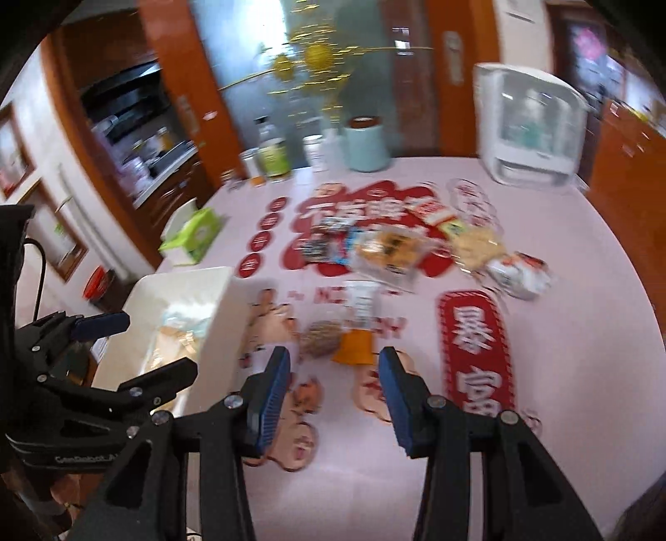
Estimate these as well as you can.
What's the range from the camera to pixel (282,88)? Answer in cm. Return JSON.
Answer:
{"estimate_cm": 53.9}
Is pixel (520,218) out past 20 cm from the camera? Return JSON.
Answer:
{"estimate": true}
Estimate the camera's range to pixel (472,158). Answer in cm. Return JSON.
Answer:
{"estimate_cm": 57.5}
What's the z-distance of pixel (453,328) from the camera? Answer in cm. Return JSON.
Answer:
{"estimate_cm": 30.3}
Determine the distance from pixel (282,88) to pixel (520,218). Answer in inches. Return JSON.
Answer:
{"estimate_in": 26.7}
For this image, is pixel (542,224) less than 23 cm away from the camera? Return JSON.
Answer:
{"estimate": false}
